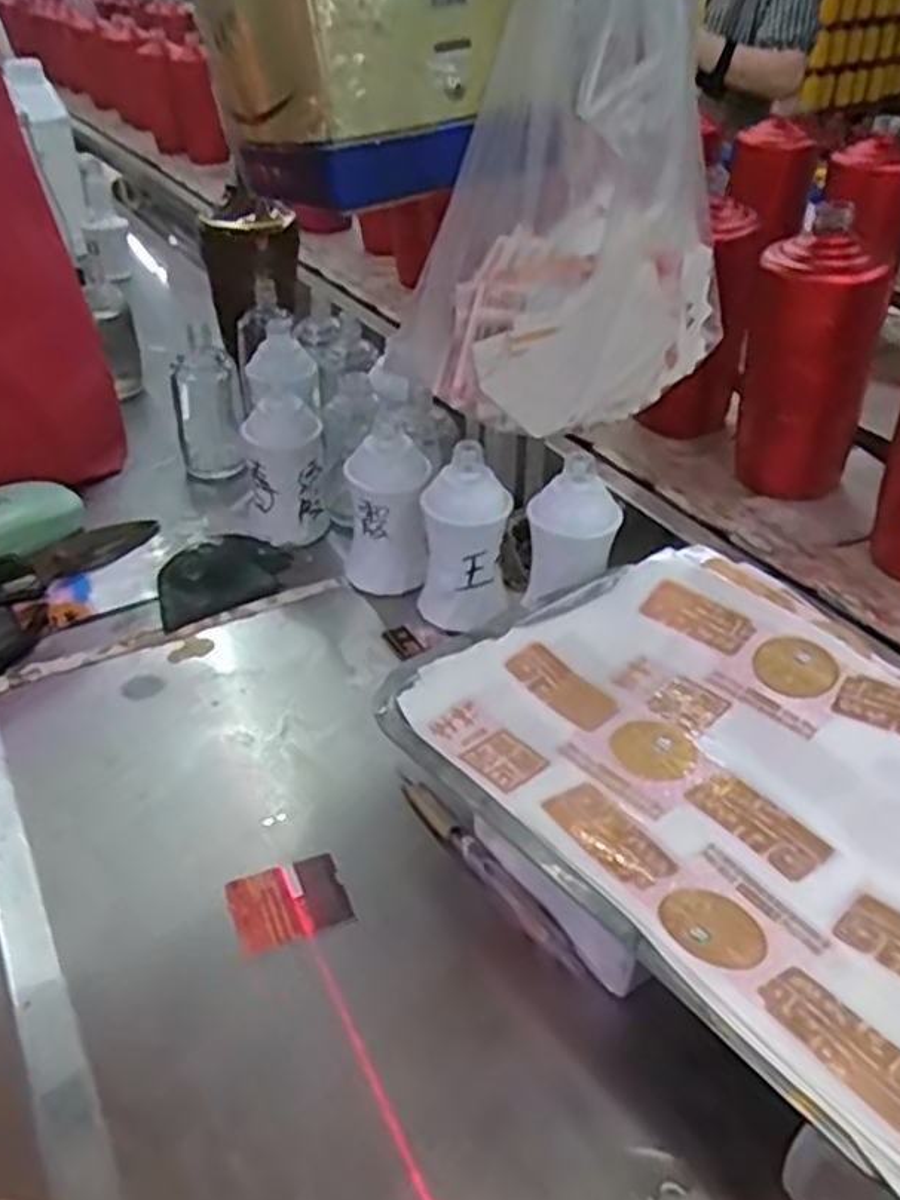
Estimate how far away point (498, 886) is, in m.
0.437
